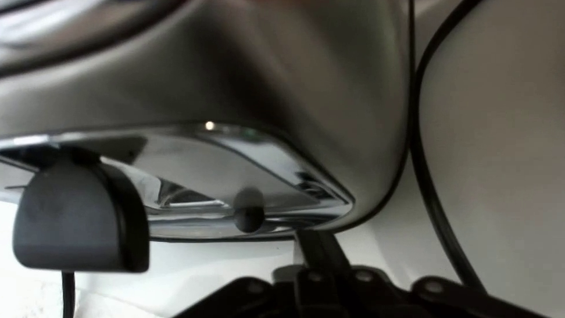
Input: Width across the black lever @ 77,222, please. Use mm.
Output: 35mm
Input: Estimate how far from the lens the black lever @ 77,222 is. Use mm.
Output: 107mm
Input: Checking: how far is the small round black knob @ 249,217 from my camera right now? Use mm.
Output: 179mm
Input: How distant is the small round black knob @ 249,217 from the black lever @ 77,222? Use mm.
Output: 86mm
